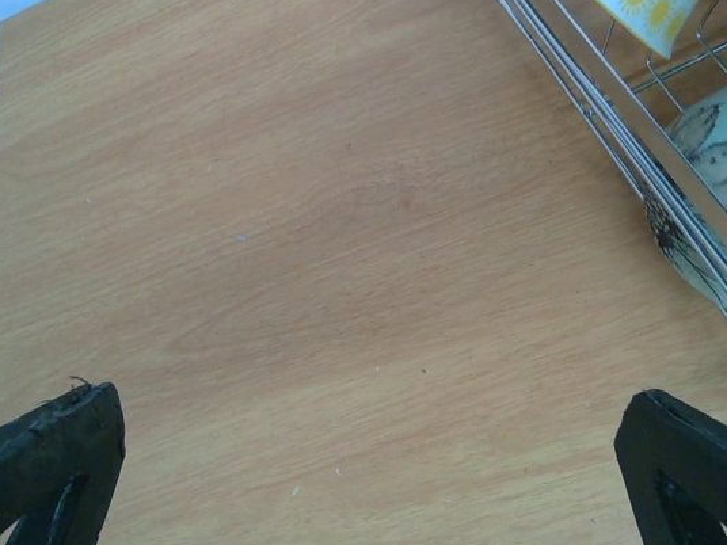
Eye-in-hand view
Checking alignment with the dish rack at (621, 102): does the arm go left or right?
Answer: Right.
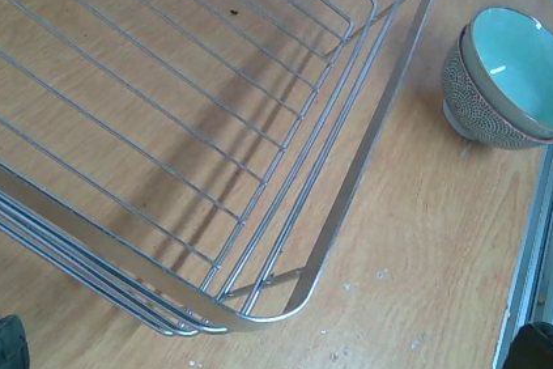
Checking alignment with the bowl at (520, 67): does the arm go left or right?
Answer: Right.
